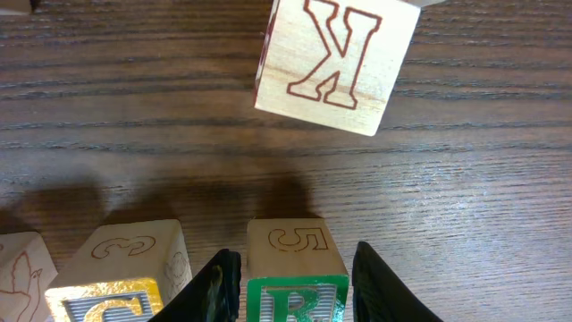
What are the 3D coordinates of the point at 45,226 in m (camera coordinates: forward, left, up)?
(0.102, 0.086, -0.023)

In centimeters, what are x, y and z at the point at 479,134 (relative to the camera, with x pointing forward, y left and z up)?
(10.8, -7.2, 1.0)

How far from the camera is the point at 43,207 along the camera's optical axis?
9.9cm

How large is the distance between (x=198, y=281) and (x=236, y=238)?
0.124 feet

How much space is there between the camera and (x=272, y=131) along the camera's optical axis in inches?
3.89

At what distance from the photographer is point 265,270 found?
81mm

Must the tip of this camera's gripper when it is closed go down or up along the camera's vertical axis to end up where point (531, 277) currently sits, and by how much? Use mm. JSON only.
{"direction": "down", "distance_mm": 22}

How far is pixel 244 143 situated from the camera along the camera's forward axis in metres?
0.099

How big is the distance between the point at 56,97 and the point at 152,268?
6.0cm

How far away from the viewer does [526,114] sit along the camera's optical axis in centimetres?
10.7

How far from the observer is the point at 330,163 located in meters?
0.105

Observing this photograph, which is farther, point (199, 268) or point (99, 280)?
point (199, 268)

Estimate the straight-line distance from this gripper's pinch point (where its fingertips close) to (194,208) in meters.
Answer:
0.038

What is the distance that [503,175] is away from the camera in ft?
0.379

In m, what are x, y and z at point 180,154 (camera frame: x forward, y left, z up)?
(0.098, 0.036, 0.002)

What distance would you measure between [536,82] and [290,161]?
93 millimetres

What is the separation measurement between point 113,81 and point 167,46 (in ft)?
0.065

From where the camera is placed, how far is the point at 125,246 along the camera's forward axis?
92 mm

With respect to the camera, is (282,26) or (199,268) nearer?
(282,26)

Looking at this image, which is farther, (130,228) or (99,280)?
(130,228)

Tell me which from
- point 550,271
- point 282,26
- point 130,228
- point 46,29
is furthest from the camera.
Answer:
point 550,271

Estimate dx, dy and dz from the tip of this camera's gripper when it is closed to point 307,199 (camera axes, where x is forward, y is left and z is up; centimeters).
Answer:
(1.4, -0.9, 2.0)

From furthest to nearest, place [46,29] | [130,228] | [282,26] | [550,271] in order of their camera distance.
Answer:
[550,271] > [130,228] > [46,29] > [282,26]

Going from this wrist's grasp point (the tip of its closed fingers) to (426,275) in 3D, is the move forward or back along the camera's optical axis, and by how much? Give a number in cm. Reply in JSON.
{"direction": "forward", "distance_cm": 3.5}

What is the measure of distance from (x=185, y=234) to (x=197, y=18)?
7.5 cm

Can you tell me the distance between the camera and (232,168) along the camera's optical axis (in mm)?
102
